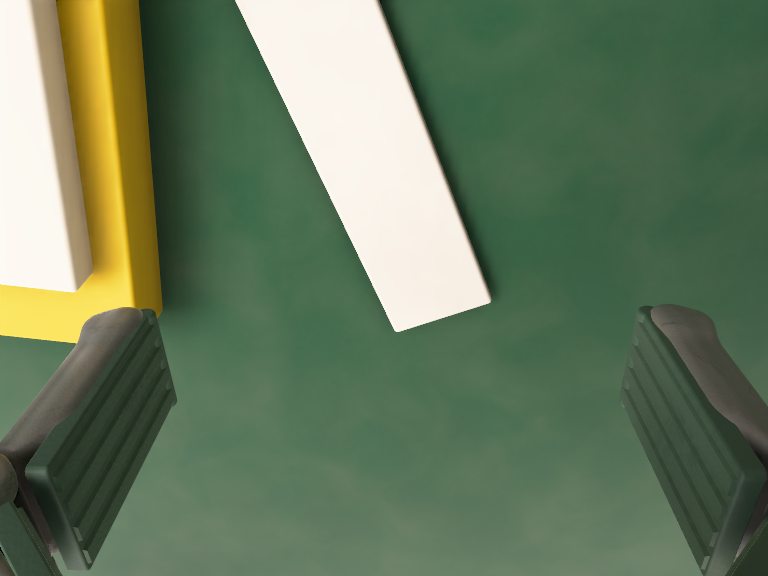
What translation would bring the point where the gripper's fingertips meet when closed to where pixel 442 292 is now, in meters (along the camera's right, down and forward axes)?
(0.025, -0.012, 0.167)

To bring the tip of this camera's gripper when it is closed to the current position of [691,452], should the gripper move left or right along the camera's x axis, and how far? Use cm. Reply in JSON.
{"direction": "right", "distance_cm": 4.8}

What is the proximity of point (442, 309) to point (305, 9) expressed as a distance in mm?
145

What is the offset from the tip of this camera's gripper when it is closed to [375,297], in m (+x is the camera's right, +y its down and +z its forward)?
(-0.006, -0.009, 0.179)

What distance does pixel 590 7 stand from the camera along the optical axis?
0.803ft

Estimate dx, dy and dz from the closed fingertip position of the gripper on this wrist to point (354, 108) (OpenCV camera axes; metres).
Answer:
(-0.014, -0.086, 0.124)

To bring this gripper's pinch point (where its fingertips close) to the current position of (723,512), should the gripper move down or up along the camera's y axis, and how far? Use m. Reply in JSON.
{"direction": "down", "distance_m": 0.019}

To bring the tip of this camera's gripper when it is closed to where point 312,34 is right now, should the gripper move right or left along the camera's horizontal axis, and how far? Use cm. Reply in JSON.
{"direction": "left", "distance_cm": 2.9}

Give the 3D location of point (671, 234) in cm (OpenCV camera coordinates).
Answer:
(13.1, -2.4, 29.3)

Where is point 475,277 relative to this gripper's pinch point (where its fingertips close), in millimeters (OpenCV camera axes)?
(40, -19, 162)

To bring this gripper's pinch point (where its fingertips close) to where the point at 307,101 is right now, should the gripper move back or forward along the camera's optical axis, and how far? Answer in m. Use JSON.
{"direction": "forward", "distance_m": 0.123}

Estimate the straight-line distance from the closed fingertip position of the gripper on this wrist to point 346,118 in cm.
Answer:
15.2

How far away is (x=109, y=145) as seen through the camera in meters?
0.24

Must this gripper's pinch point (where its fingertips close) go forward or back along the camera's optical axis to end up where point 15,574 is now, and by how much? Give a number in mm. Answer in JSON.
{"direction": "back", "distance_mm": 57}

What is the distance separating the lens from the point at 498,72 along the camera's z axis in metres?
0.26

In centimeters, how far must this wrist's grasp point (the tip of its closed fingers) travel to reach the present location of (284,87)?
15.8

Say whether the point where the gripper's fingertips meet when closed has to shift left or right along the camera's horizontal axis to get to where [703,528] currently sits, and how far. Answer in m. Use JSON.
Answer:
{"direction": "right", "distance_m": 0.048}

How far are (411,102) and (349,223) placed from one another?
6.0cm

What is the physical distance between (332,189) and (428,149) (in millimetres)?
45

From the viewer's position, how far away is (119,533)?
41.3cm
